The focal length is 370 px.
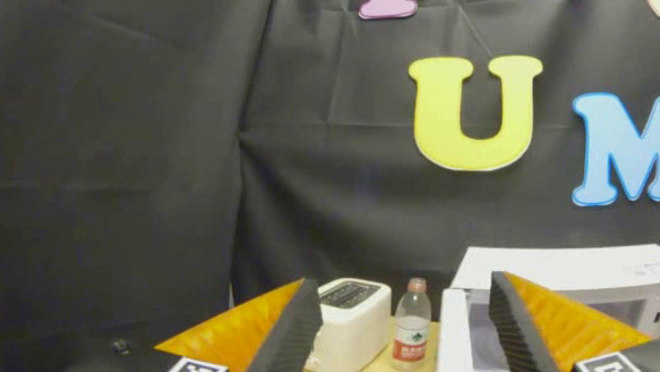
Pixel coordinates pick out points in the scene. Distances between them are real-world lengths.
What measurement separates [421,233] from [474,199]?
0.533 feet

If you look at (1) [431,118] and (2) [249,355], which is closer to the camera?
(2) [249,355]

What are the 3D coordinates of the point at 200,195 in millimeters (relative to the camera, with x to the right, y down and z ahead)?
(-350, 42, 943)

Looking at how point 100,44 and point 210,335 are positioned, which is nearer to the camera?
point 210,335

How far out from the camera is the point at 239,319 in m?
0.122

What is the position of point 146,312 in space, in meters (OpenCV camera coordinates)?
(-0.476, 0.382, 0.790)

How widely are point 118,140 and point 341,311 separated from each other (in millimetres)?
618

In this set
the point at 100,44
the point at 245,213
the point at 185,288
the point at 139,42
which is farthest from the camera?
the point at 245,213

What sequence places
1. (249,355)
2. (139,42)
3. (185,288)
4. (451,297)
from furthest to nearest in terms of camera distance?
(185,288)
(139,42)
(451,297)
(249,355)

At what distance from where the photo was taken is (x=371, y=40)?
0.967m

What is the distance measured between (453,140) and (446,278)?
399 millimetres

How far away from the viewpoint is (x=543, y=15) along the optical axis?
2.503 ft

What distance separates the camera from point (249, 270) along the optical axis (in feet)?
3.557

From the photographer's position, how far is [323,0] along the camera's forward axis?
104.1 centimetres

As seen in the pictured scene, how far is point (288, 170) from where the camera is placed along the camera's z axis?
1.008 meters

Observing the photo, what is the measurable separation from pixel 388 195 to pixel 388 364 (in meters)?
0.468

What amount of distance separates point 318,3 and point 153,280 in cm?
105.0

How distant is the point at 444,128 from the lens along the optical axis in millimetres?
855

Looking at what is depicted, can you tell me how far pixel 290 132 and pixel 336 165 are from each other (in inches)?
6.97

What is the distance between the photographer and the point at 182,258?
89.3 centimetres

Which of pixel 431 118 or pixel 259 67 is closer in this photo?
pixel 431 118

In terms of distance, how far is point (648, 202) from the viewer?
64.3 centimetres

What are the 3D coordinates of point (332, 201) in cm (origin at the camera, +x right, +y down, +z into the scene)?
(0.5, 4.7, 96.2)
